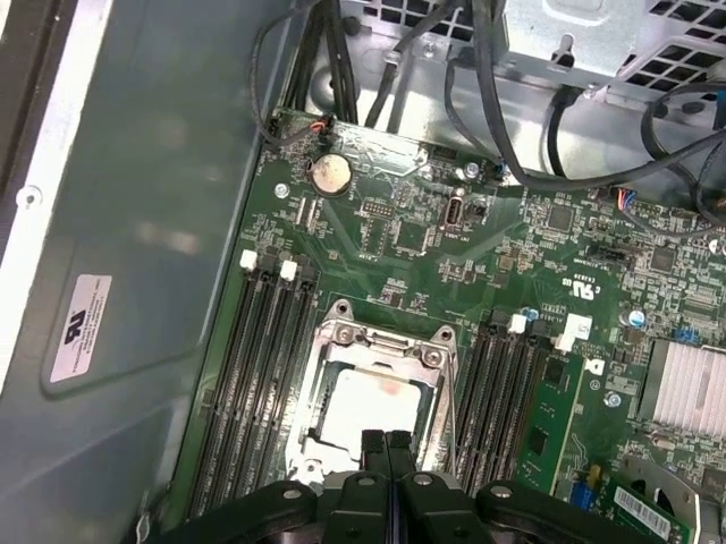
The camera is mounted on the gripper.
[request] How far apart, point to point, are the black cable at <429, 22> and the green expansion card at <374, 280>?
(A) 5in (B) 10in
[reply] (A) 5in
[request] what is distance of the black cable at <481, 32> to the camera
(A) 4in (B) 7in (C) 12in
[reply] (B) 7in
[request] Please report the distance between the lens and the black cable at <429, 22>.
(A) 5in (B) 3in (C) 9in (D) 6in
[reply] (C) 9in
